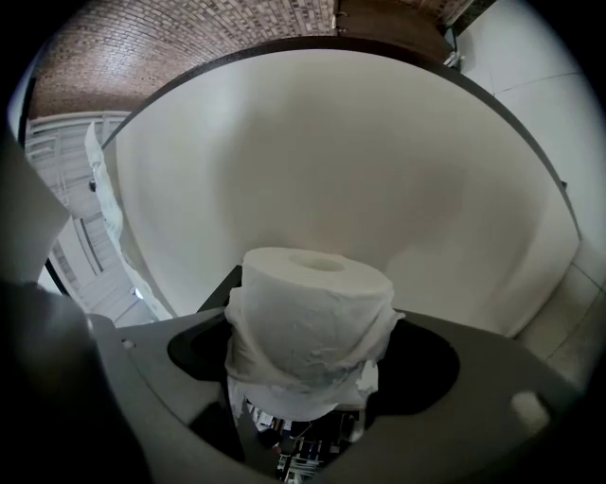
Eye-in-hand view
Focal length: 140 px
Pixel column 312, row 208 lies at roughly 12.0 centimetres from the camera.
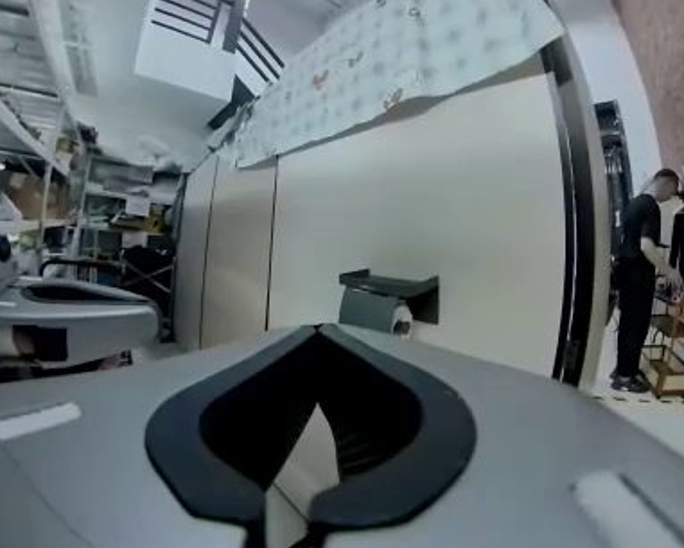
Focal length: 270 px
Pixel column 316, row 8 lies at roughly 389.6 centimetres from the camera.
